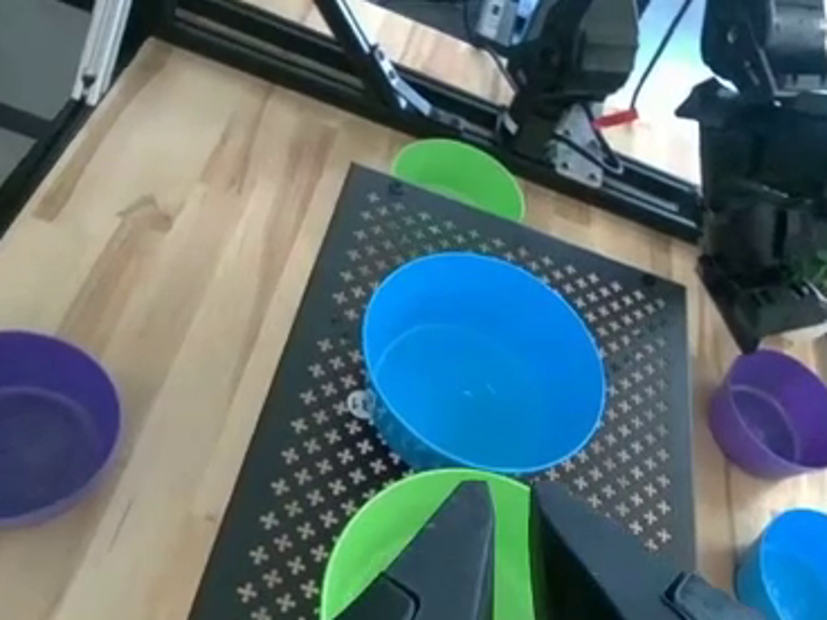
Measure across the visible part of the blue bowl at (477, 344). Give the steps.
True span ≈ 11.3 cm
Opposite edges: (365, 362), (601, 362)
Span in the image = 601 - 365 = 236 px
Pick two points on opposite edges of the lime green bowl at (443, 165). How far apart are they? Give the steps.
True span ≈ 11.2 cm
Opposite edges: (402, 151), (523, 194)
Span in the image = sqrt((523 - 402)^2 + (194 - 151)^2) = 128 px
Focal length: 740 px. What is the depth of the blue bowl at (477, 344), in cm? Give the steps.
Depth = focal length * true span / span in the image = 740 * 11.3 / 236 = 35.4 cm
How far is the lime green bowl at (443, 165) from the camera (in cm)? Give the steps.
Depth = focal length * true span / span in the image = 740 * 11.2 / 128 = 64.8 cm
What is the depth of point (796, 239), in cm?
53.4
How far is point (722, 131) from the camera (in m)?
0.516
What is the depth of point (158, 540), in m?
0.437
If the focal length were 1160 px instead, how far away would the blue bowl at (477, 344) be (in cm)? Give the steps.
Depth = focal length * true span / span in the image = 1160 * 11.3 / 236 = 55.5 cm
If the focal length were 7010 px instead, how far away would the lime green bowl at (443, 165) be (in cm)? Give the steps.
Depth = focal length * true span / span in the image = 7010 * 11.2 / 128 = 613.4 cm
